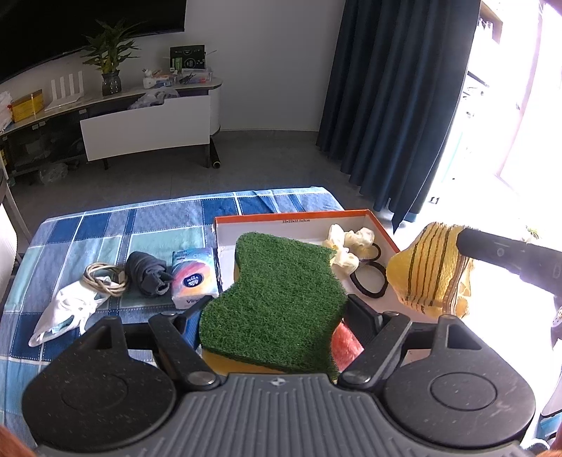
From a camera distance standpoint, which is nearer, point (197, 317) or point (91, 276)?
point (197, 317)

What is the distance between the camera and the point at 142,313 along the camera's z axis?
0.26 m

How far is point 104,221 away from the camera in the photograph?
1.191 ft

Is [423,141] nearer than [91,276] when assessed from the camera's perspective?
No

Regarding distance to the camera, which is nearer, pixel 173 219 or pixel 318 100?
pixel 173 219

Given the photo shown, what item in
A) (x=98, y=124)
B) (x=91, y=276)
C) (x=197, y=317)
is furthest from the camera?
(x=98, y=124)

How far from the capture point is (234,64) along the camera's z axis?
3.994 ft

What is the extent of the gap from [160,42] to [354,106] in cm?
110.0

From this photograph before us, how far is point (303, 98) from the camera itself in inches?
58.26

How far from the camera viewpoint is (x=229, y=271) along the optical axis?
316 millimetres

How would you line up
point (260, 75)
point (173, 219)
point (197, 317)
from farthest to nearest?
point (260, 75) > point (173, 219) > point (197, 317)

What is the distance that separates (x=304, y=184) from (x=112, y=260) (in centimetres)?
104.8

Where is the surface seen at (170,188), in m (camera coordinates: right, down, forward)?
(-0.497, -0.235, 1.109)

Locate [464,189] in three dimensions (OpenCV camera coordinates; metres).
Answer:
(1.368, -0.375, 1.566)

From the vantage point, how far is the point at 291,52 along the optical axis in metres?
1.25

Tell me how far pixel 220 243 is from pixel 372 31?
4.337 feet

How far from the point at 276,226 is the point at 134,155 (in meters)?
1.35

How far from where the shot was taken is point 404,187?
976 mm

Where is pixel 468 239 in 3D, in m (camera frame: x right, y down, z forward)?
(0.124, -0.001, 0.141)

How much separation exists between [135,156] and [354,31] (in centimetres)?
141.7

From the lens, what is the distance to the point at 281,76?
1345 mm

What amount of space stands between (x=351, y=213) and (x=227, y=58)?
132.2cm

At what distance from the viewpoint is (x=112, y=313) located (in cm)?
25.0
